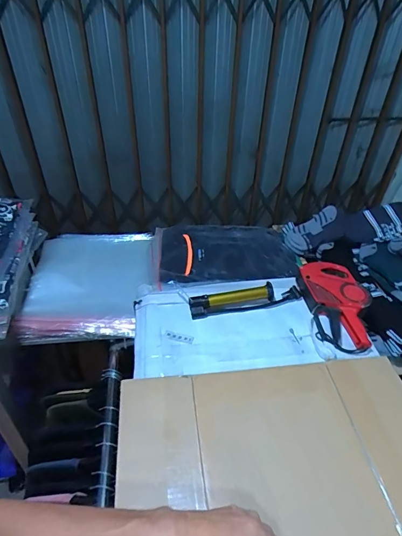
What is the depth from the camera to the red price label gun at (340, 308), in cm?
78.4
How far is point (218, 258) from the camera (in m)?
0.972
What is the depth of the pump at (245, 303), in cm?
80.3
